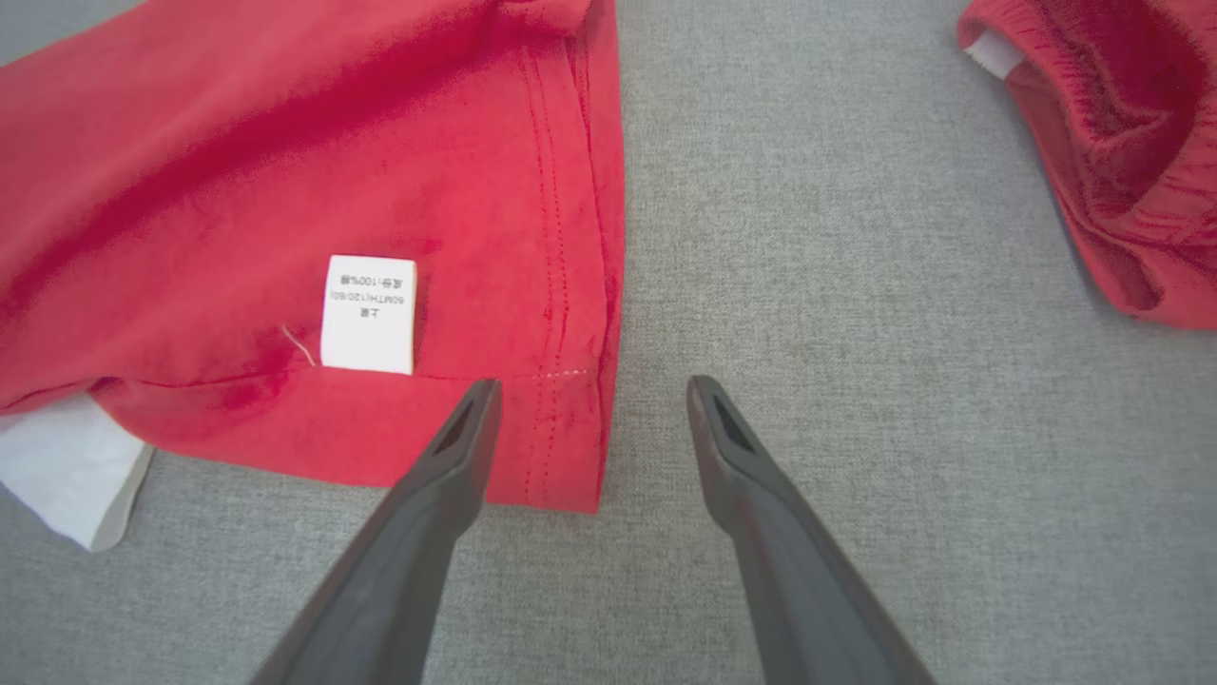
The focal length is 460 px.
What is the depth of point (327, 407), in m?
0.133
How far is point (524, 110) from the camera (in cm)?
15.9
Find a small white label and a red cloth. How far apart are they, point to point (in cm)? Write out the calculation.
Small white label: pixel (369, 282), depth ≈ 13.1 cm
Red cloth: pixel (247, 136), depth ≈ 13.3 cm
Gap across the image ≈ 5.9 cm
Depth gap = 13.3 - 13.1 = 0.2 cm
Total distance = √(gap across the image² + depth gap²) = √(5.9² + 0.2²) = 5.9 cm
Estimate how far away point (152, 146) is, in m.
0.124
